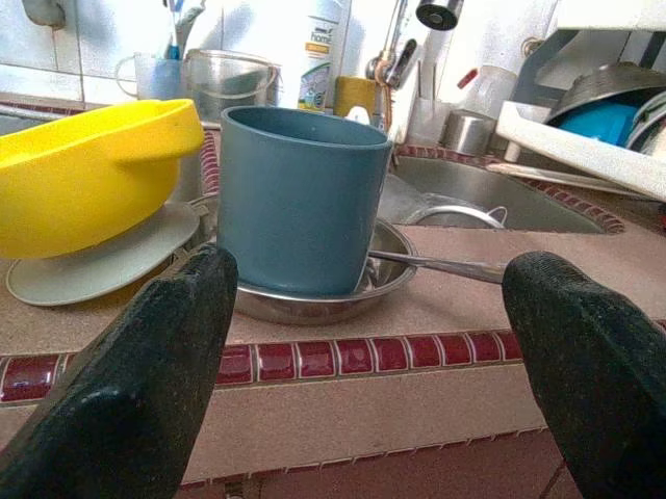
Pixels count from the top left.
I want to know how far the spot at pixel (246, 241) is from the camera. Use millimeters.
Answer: roughly 201 mm
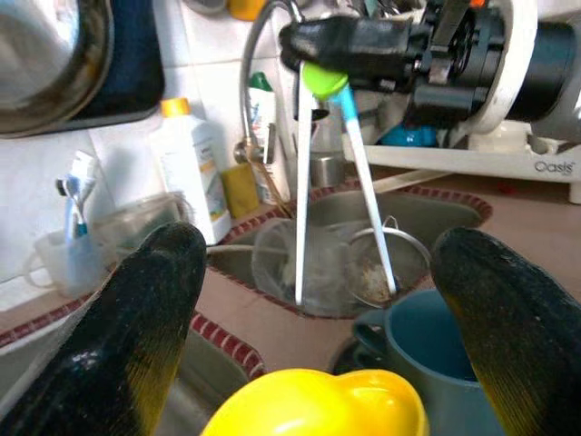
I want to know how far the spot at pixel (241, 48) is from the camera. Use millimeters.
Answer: roughly 676 mm
